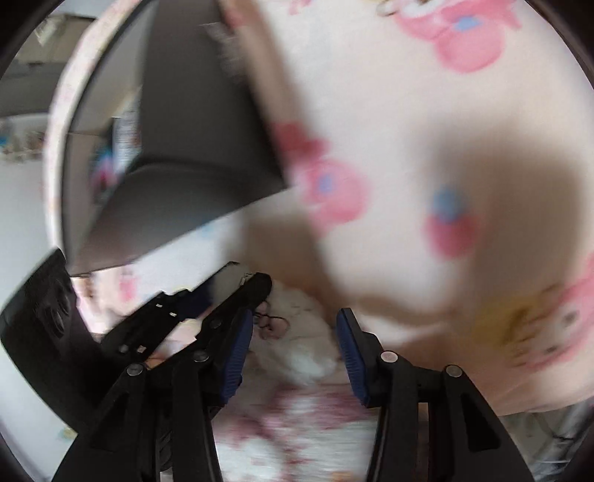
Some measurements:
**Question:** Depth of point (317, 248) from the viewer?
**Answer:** 13.9 centimetres.

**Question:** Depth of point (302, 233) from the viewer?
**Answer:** 14.1 centimetres.

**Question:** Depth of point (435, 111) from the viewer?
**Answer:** 7.4 centimetres.

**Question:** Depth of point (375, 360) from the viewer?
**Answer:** 7.4 centimetres.

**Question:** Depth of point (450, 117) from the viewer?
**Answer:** 7.2 centimetres.

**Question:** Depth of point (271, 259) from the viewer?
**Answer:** 15.5 centimetres.

